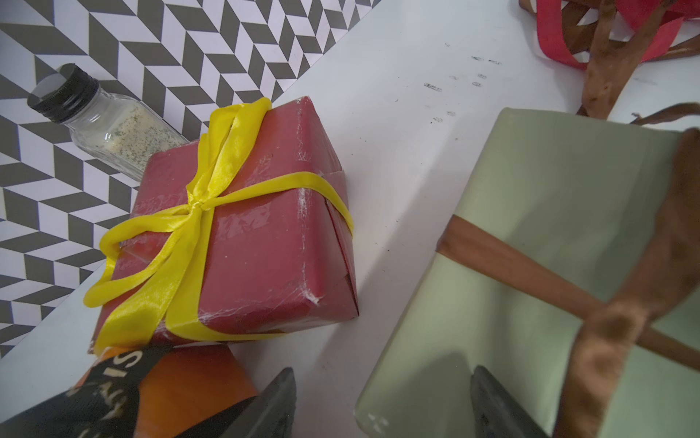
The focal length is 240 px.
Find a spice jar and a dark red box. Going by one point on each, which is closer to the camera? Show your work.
Spice jar: pixel (115, 126), depth ≈ 22.6 cm
Dark red box: pixel (278, 283), depth ≈ 11.4 cm
Comparison: 11.4 < 22.6
Closer: dark red box
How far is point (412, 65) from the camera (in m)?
0.29
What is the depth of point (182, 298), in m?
0.13
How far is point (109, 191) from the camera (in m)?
0.30
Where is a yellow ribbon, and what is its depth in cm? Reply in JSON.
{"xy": [166, 297], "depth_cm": 12.7}
